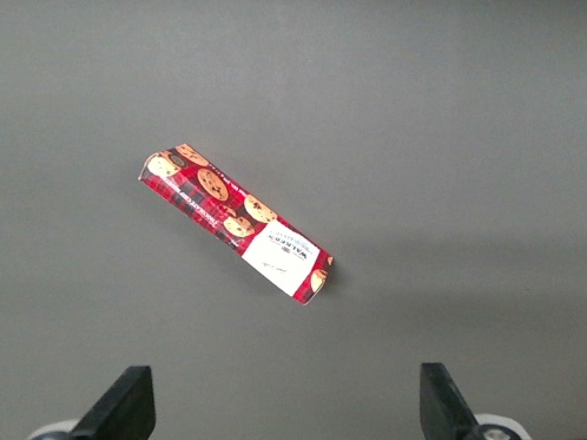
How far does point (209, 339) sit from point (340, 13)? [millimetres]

Around 436 millimetres

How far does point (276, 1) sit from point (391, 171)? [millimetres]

Around 237 millimetres

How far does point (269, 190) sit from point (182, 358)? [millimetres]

Around 257 millimetres

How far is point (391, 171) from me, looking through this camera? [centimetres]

Around 55.3 centimetres

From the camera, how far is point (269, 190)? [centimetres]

Around 56.6 centimetres

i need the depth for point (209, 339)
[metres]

Around 0.611 metres

